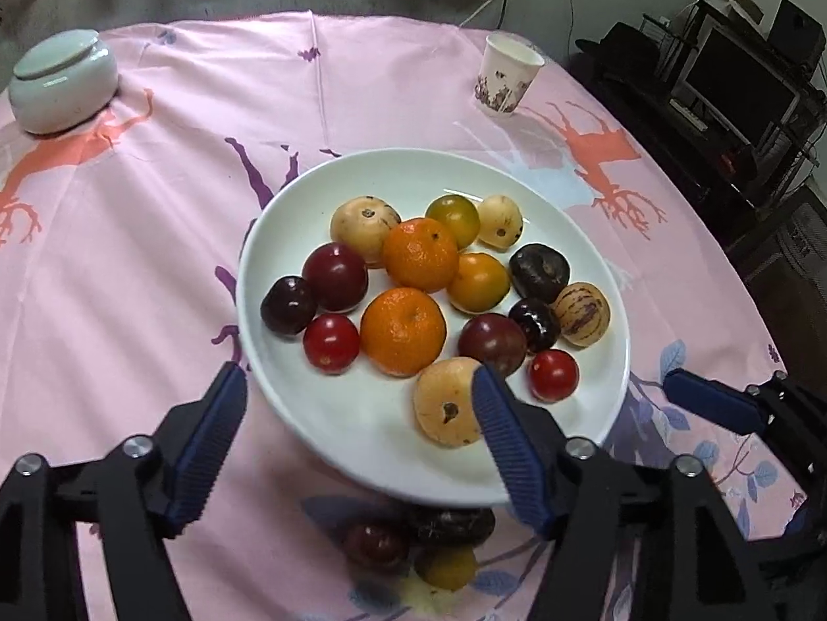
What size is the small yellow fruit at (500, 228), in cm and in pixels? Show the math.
Physical size ~ 3.9 cm
Opposite edges: (500, 195), (501, 249)
Size in the image = sqrt((501 - 500)**2 + (249 - 195)**2) = 54 px
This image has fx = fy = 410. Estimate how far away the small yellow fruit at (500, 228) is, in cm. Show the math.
Distance from the camera = focal length * physical size / size in the image = 410 * 3.9 / 54 = 29.6 cm
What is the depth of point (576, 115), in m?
0.459
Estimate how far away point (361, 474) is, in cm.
16.2
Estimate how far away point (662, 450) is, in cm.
20.5
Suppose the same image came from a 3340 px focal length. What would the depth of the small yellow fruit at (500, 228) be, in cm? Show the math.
Distance from the camera = focal length * physical size / size in the image = 3340 * 3.9 / 54 = 241.2 cm
